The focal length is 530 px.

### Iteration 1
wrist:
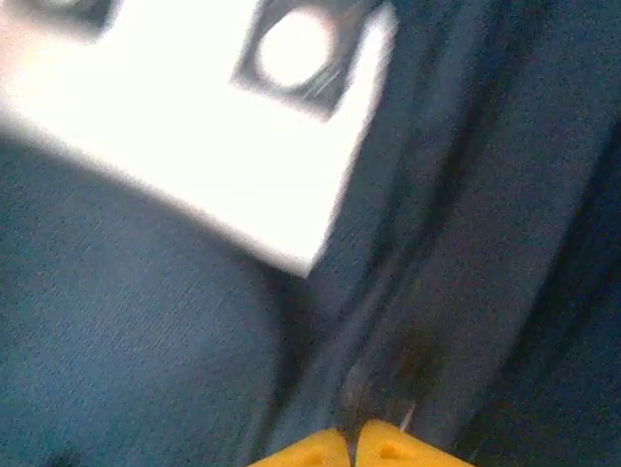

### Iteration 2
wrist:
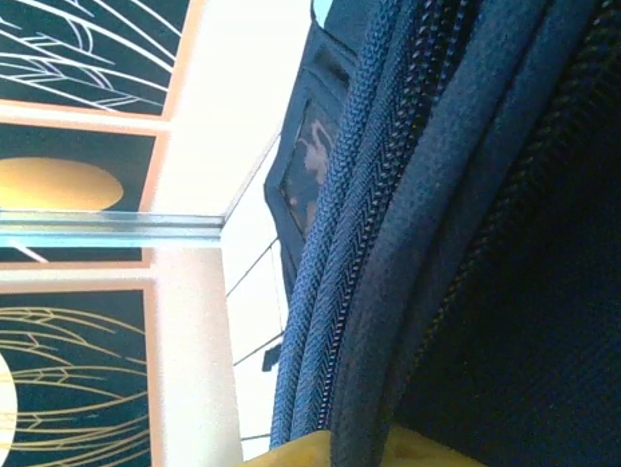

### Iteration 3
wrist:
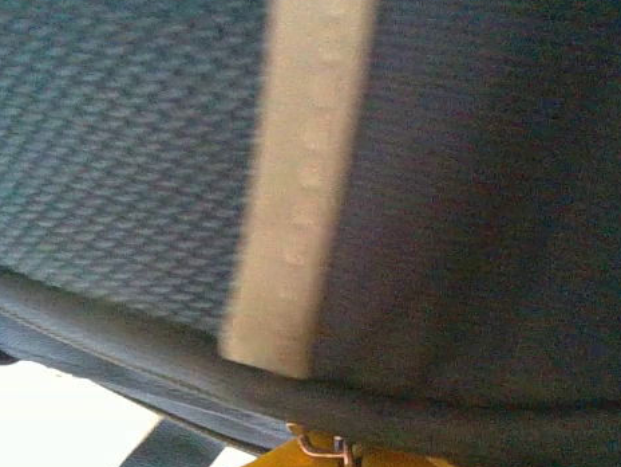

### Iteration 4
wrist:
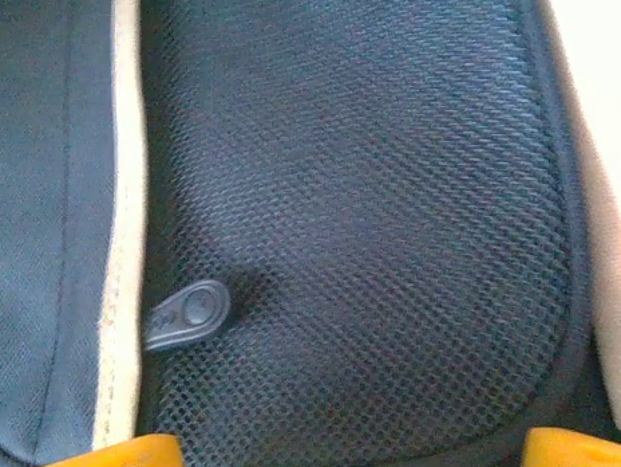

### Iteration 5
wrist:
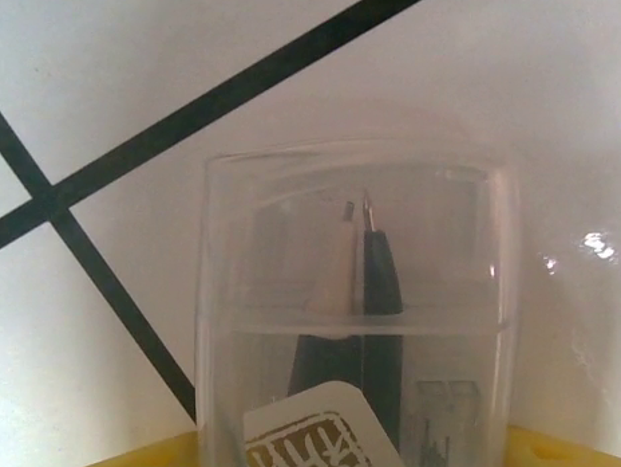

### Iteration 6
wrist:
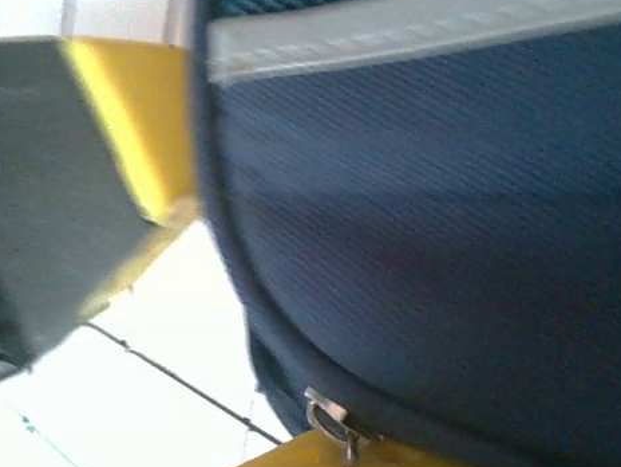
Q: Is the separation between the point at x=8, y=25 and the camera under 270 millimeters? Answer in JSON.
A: {"value": false}
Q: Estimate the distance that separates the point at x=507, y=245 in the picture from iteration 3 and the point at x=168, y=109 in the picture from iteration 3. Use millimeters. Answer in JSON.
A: {"value_mm": 43}
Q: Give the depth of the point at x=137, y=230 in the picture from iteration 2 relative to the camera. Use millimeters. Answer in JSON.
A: {"value_mm": 812}
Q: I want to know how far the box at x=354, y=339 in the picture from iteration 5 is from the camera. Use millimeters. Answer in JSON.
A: {"value_mm": 79}
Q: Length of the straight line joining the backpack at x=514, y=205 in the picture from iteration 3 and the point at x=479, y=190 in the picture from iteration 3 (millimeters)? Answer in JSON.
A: {"value_mm": 5}
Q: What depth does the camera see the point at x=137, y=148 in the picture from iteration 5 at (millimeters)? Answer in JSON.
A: {"value_mm": 81}
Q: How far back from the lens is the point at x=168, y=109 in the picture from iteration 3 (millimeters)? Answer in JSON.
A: {"value_mm": 63}
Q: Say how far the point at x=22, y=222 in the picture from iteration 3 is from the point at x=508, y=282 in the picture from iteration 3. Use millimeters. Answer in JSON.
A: {"value_mm": 64}
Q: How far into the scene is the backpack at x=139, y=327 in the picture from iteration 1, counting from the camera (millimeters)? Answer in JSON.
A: {"value_mm": 120}
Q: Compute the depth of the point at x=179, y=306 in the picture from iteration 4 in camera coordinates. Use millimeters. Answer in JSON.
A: {"value_mm": 113}
